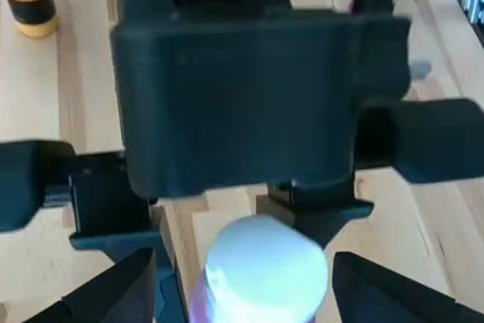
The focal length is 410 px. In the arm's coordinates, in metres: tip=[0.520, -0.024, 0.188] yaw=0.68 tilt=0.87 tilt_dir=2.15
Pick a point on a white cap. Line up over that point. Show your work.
White cap: at (264, 274)
Going straight down, the gripper lands at: (246, 266)
Gap right in the picture ≈ -0.001 m
Gap up in the picture ≈ -0.009 m
Picture right, in the arm's axes = (cos(yaw), sin(yaw)) = (cos(0.68), sin(0.68)) = (0.778, 0.629)
Picture up, in the arm's axes = (-sin(yaw), cos(yaw)) = (-0.629, 0.778)
Move = gap right × picture right + gap up × picture up = -0.001 × (0.778, 0.629) + (-0.009) × (-0.629, 0.778) = (0.005, -0.008) m
Goal = tip + move = (0.520, -0.024) + (0.005, -0.008) = (0.525, -0.032) m
Length of the move = √(0.005² + (-0.008)²) = 0.009 m
Already lined up (within 0.02 m)? 0.009 < 0.02, so yes
